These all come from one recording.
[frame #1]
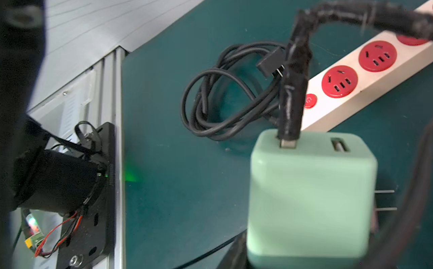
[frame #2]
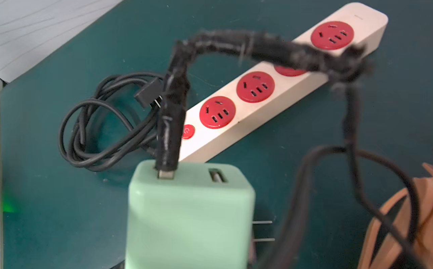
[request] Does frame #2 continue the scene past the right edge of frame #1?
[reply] yes
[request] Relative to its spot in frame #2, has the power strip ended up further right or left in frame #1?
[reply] right
